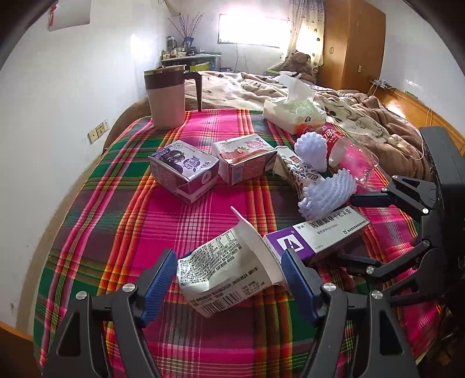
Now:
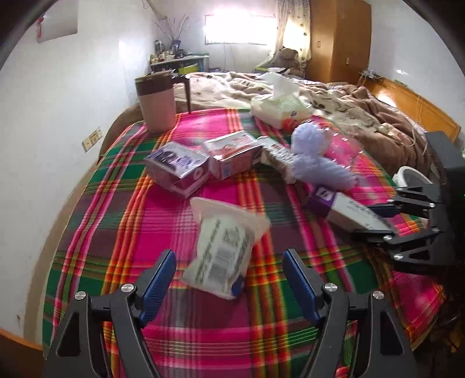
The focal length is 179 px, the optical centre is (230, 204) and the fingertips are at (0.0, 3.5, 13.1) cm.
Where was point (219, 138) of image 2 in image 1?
[231, 140]
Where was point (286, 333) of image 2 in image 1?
[291, 355]
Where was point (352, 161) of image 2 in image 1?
[366, 174]
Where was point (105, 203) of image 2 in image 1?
[104, 202]
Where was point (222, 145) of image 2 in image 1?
[234, 148]
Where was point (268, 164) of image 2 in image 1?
[281, 171]
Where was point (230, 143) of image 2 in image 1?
[242, 146]
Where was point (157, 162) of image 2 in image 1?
[162, 162]
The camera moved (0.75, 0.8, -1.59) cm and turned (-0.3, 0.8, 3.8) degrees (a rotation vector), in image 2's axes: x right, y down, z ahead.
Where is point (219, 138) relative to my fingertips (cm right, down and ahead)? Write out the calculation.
Same point in image 1: (231, 140)
Lens distortion: small
With the camera's turn undone = (231, 140) rotated by (0.3, -0.8, -3.8) degrees = (224, 139)
Disparity in x = 224 - 219 = 5 px, too small to triangulate
Estimated depth ~ 24.4 cm
Right of the camera ~ -1.6 cm
Down from the camera ~ -9.4 cm
Offset = (right, down, depth) - fingertips = (-1.6, -9.4, 24.4) - (0.0, 3.5, 13.1) = (-1.6, -12.9, 11.3) cm
Is that point where the fingertips would close? no
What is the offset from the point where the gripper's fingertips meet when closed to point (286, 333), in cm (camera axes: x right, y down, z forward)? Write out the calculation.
Same point in image 1: (291, 355)
Lens distortion: too large to triangulate
Estimated depth ~ 11.1 cm
Right of the camera ~ 4.5 cm
Down from the camera ~ 10.4 cm
Offset = (right, down, depth) - fingertips = (4.5, 10.4, 11.1) - (0.0, 3.5, 13.1) = (4.5, 6.9, -2.0) cm
Is that point where the fingertips would close? no
